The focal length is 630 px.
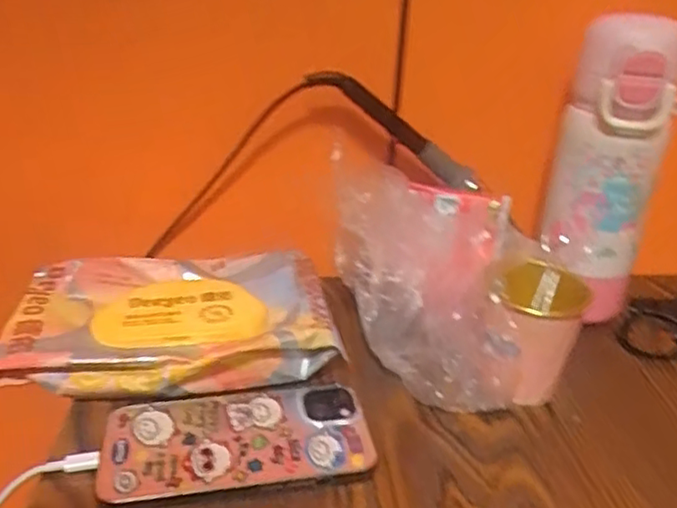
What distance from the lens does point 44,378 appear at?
1.288ft

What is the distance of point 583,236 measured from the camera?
0.449m

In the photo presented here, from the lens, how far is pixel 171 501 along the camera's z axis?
32.9 cm

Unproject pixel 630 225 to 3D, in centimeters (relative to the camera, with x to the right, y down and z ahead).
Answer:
(20.4, -2.0, 44.1)

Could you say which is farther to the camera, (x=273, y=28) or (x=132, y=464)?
(x=132, y=464)

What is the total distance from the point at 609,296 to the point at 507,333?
0.155 meters

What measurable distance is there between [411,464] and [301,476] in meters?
0.062

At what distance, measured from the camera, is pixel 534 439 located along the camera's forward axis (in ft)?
1.247

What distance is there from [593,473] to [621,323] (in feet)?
0.540

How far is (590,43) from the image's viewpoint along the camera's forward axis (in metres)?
0.406

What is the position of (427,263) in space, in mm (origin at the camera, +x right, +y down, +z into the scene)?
(61, 7, 430)

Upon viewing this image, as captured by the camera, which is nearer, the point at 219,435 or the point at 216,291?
the point at 219,435

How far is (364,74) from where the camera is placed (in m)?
0.504

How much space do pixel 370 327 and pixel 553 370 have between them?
12.0 cm

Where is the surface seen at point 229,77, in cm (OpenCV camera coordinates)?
(-5.9, -9.6, 34.2)

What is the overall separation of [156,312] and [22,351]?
0.086m

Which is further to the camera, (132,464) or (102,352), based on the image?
(102,352)

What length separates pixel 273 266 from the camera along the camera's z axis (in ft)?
1.553

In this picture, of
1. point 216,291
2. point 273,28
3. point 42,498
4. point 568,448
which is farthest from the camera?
point 216,291

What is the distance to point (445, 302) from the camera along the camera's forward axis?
1.444ft

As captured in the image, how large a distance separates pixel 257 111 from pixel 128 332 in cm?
17.3

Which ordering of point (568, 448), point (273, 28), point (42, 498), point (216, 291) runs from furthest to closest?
point (216, 291)
point (568, 448)
point (42, 498)
point (273, 28)

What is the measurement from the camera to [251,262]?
48.8cm
